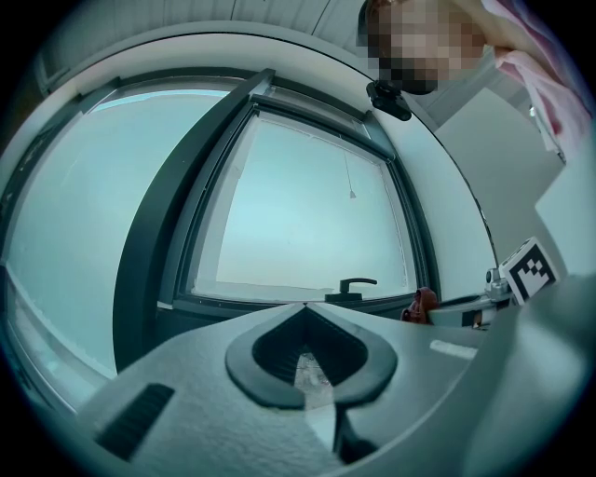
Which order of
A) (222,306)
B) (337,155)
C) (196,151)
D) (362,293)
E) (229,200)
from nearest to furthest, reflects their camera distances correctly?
1. (222,306)
2. (196,151)
3. (229,200)
4. (362,293)
5. (337,155)

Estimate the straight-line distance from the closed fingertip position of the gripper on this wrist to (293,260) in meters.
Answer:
0.271

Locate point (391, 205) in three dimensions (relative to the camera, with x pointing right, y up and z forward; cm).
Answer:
(48.1, 17.3, 65.4)

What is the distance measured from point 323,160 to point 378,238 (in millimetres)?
410

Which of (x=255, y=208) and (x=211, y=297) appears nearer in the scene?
(x=211, y=297)

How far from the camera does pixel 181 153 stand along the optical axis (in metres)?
0.244

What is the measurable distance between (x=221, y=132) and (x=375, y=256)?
0.670 m

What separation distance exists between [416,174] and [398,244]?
16.35 inches

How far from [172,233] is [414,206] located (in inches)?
35.31

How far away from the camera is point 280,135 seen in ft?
1.765

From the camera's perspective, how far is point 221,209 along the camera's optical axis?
352 millimetres

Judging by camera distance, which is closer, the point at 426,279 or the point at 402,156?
the point at 426,279

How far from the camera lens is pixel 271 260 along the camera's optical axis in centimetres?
35.9

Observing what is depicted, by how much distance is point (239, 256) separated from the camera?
0.334 m

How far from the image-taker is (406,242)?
0.559 metres

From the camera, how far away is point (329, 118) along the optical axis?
1.798ft

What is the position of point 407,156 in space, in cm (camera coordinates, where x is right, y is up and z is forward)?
(63.7, 48.9, 64.5)

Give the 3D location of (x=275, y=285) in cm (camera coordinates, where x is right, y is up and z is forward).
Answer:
(-6.2, -11.9, 34.1)

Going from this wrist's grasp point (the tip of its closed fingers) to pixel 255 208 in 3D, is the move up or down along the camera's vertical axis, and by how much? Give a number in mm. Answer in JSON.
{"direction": "up", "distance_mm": 140}

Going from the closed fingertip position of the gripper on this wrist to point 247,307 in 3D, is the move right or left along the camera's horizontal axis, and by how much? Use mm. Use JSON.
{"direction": "left", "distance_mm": 110}

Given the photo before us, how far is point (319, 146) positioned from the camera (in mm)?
602

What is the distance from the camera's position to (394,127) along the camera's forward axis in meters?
0.718

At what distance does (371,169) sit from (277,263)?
0.736 m

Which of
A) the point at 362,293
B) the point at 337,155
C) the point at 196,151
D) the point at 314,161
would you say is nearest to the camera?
the point at 196,151

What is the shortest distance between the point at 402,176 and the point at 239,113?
82.6cm

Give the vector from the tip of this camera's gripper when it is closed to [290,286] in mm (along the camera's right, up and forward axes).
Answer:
(-34, -72, 243)
